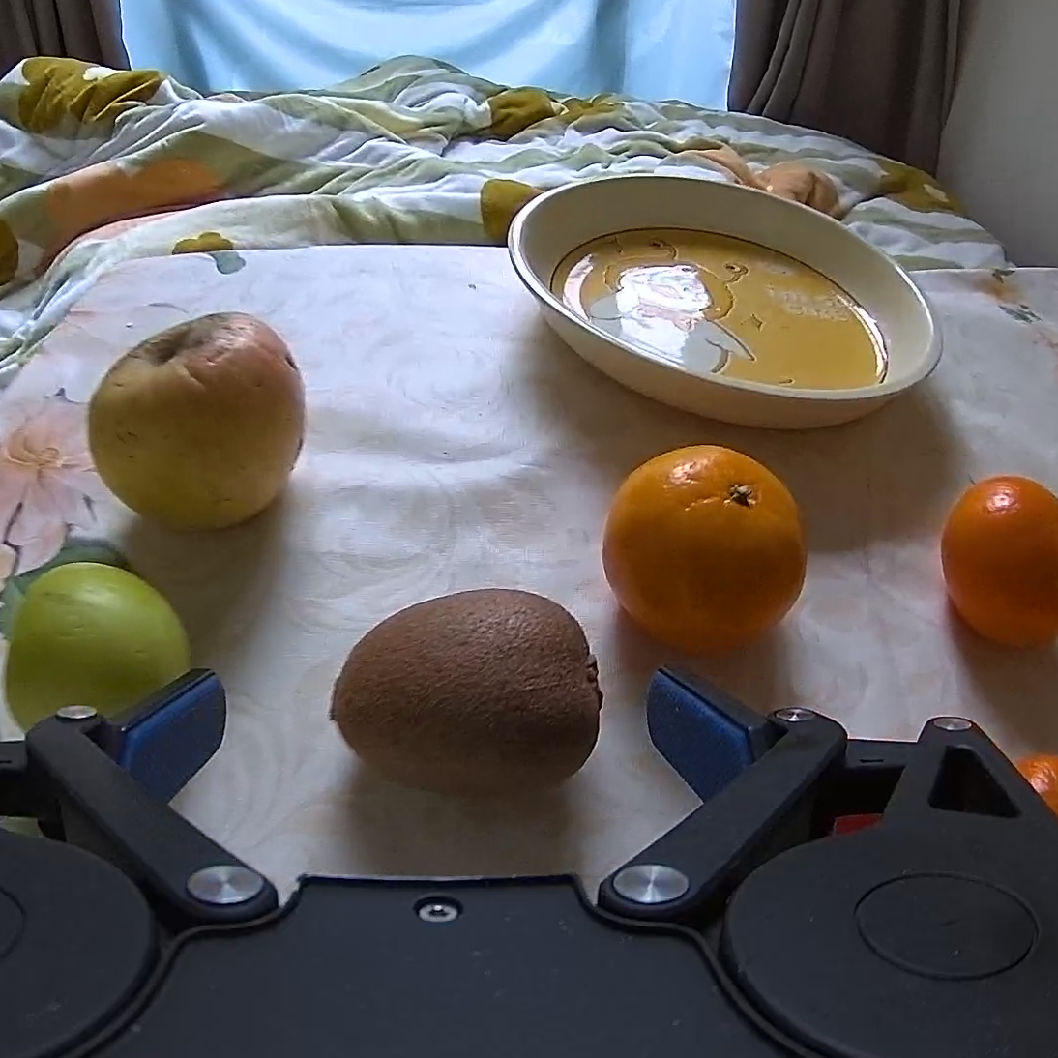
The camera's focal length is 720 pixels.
the kiwi @ (472, 694) ↔ the yellow apple @ (197, 416) distance = 4 inches
lens-to-kiwi distance = 6 inches
